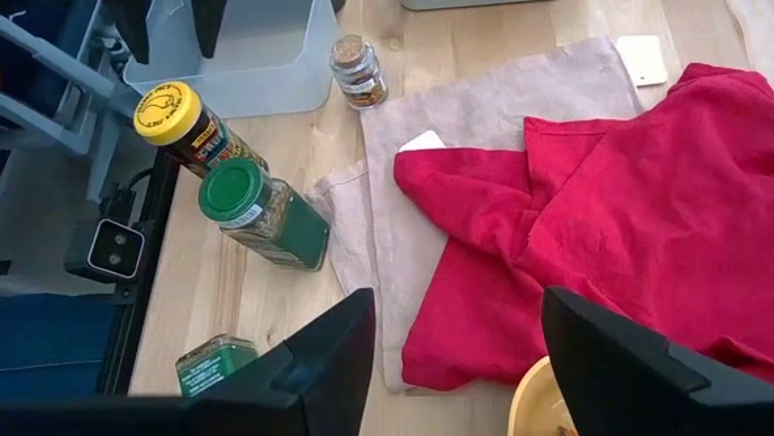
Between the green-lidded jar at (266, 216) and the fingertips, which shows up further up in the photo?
the green-lidded jar at (266, 216)
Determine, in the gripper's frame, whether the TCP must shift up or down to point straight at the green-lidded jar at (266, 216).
down
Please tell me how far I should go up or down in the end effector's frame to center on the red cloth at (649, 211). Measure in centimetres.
3.1 cm down
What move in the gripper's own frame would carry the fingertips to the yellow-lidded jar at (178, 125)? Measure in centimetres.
18.1 cm to the left, 2.4 cm up, 21.1 cm forward
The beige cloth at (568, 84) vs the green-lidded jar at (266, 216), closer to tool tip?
the green-lidded jar
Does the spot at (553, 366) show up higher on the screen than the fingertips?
no
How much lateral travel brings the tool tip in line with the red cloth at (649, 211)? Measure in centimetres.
14.9 cm to the right
